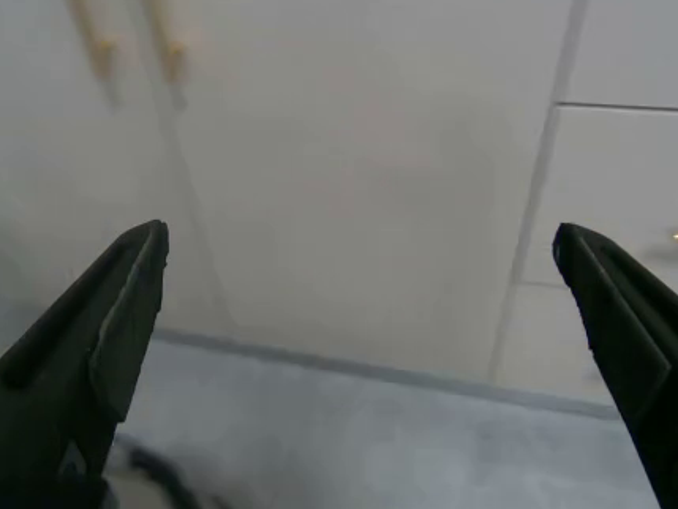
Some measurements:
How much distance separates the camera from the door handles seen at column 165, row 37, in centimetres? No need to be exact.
46

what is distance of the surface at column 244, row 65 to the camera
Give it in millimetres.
464

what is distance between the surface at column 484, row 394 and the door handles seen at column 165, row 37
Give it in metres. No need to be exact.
0.63

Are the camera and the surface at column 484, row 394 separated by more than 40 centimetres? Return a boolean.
True

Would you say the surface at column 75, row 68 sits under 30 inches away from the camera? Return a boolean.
True

